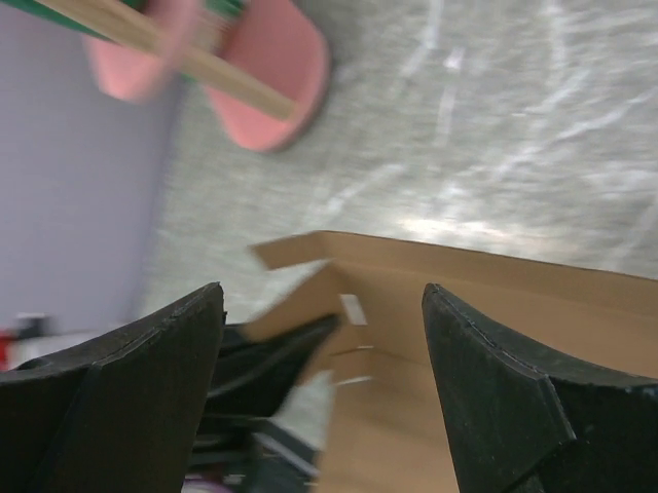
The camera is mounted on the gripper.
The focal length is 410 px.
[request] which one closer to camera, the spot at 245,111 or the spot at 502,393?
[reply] the spot at 502,393
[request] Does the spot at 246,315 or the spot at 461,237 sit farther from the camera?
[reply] the spot at 246,315
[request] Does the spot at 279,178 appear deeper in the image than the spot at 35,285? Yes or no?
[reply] no
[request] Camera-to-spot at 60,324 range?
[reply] approx. 64.8 cm
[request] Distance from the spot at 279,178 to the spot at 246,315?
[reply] approx. 18.5 cm
